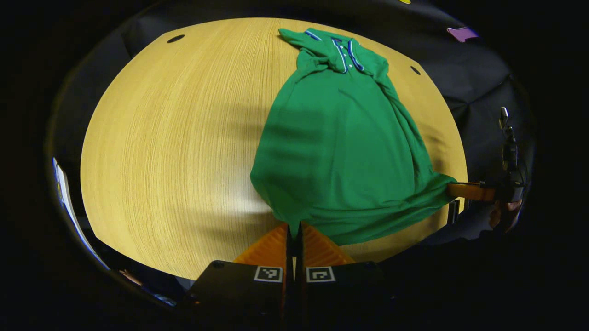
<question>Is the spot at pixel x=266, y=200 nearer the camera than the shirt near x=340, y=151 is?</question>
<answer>Yep.</answer>
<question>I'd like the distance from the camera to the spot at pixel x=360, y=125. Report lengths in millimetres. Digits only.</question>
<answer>197</answer>
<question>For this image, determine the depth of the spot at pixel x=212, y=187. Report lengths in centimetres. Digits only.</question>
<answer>14.6</answer>
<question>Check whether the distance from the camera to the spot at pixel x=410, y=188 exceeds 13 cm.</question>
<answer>Yep.</answer>
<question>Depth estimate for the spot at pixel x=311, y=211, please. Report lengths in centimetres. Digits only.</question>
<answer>16.4</answer>
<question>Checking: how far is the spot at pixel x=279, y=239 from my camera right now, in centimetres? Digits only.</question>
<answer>11.0</answer>
